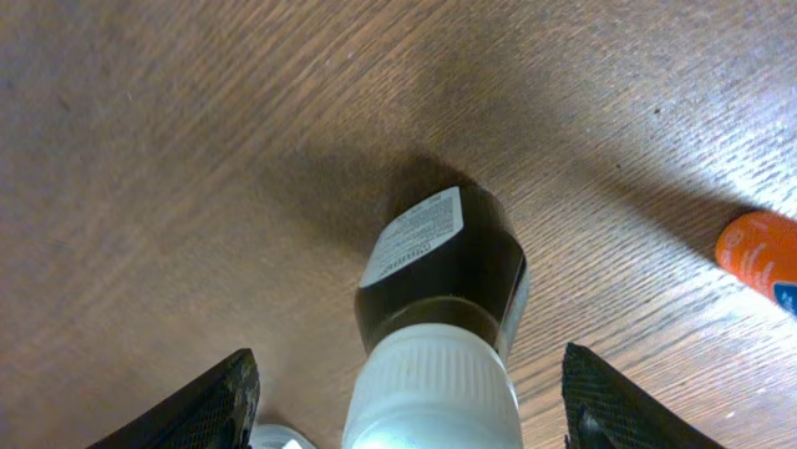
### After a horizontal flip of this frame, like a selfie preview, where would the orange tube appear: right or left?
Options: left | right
left

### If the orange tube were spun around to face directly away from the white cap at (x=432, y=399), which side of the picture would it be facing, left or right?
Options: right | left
right

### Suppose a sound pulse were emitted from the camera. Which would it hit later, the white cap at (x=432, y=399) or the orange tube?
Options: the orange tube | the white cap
the orange tube

